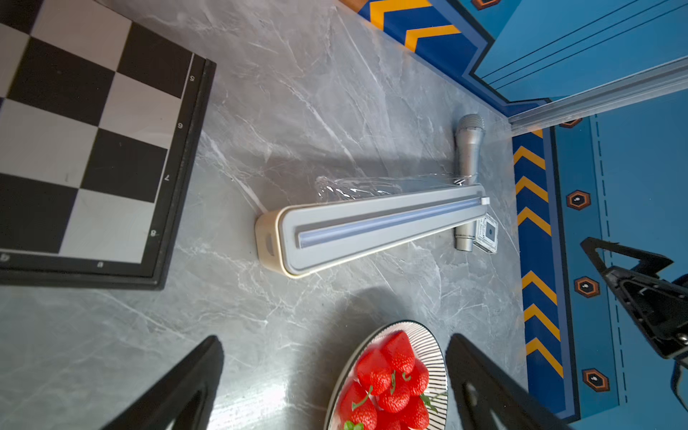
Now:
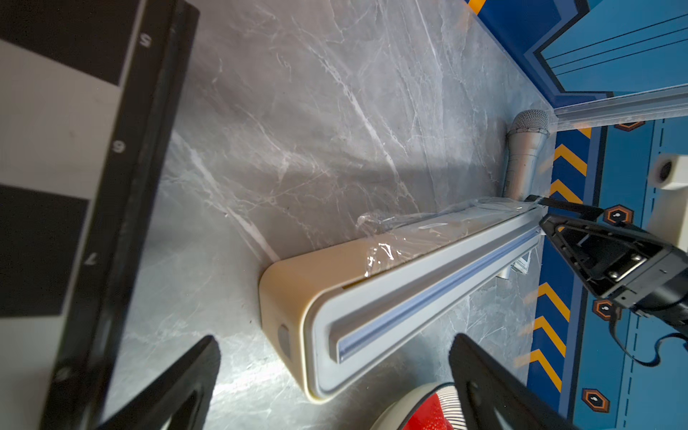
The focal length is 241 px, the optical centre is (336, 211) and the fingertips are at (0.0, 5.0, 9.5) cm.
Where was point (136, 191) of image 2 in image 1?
[188, 146]
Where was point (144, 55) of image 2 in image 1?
[191, 85]
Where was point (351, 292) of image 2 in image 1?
[307, 209]
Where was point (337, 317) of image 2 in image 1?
[300, 224]
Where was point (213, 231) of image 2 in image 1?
[224, 189]
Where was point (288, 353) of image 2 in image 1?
[271, 251]
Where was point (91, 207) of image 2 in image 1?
[168, 152]
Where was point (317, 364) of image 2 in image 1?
[287, 247]
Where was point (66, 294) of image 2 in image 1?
[156, 192]
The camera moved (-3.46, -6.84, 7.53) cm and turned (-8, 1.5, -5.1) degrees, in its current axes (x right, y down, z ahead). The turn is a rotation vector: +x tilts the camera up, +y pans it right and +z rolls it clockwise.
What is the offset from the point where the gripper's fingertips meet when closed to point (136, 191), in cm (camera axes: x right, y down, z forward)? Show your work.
In image 1: (188, 146)
Lens distortion: small
Without the rotation = (188, 146) rotated by (8, -1.5, 5.1) degrees = (179, 92)
Disparity in y = 92 - 191 = -99 px
Pixels from centre = 92 - 211 = -119 px
Depth = (focal length * move down - pixels from centre * move ahead) / disparity = (241 * (-6.84) - (-119) * 7.53) / (-99) = (-1648.44 - (-896.07)) / (-99) = -752.37 / (-99) = 7.6 cm
Right of the camera = (x - centre x) * depth / focal length = (136 - 336) * 7.6 / 241 = -6.3 cm
Down from the camera = (y - centre y) * depth / focal length = (191 - 211) * 7.6 / 241 = -0.6 cm
From the fingertips = (right, down, depth) - fingertips = (-6.3, -0.6, 7.6) - (0.0, 5.0, 9.5) = (-6.3, -5.6, -1.9) cm
Between the fingers? no
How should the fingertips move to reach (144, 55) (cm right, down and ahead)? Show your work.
In image 1: (191, 85)
Lens distortion: small
Without the rotation = (191, 85) rotated by (8, -1.5, 5.1) degrees = (183, 21)
Disparity in x = 183 - 144 = 39 px
Pixels from centre = 183 - 336 = -153 px
Depth = (focal length * move right - pixels from centre * move ahead) / disparity = (241 * (-3.46) - (-153) * 7.53) / 39 = (-833.86 - (-1152.09)) / 39 = 318.23 / 39 = 8.2 cm
Right of the camera ~ -6.6 cm
Down from the camera ~ -5.0 cm
From the fingertips = (right, down, depth) - fingertips = (-6.6, -5.0, 8.2) - (0.0, 5.0, 9.5) = (-6.6, -10.0, -1.3) cm
Between the fingers? no
